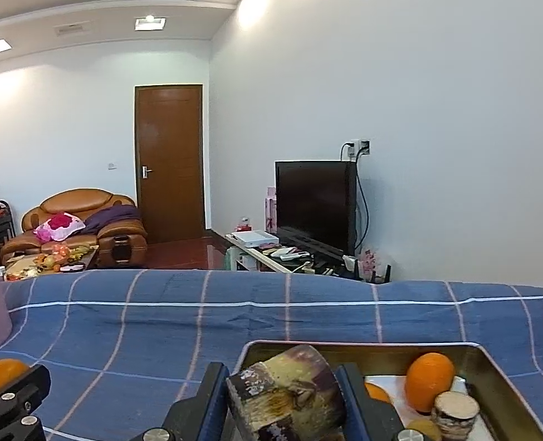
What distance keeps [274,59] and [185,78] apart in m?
2.113

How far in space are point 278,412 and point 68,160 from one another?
4449mm

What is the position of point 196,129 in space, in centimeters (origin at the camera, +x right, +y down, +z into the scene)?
(-97.1, -121.4, 431.9)

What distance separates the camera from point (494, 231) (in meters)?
1.013

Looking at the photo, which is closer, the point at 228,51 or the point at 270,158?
the point at 270,158

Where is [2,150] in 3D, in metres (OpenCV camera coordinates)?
(-3.340, -1.068, 3.272)

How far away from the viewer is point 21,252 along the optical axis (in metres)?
2.564

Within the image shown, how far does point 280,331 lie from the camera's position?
0.318 metres

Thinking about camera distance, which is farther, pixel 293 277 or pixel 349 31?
pixel 349 31

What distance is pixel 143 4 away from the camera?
291.9 centimetres

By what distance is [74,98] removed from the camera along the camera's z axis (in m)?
3.627

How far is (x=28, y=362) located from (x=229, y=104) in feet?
11.754

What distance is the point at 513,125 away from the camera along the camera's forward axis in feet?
3.006

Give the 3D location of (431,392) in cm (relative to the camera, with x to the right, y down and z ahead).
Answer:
(11.8, 12.1, 20.7)

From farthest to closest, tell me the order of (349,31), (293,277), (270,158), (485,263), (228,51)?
1. (228,51)
2. (270,158)
3. (349,31)
4. (485,263)
5. (293,277)

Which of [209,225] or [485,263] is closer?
[485,263]

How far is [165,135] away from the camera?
4166 mm

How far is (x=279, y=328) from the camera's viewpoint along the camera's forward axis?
32.0cm

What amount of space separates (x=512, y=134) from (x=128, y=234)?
310.7 cm

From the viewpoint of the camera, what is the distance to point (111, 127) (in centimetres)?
386.6

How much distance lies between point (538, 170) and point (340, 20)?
1.404 meters

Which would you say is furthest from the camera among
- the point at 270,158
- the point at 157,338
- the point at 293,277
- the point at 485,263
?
the point at 270,158

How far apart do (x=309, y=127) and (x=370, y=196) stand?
0.725 meters
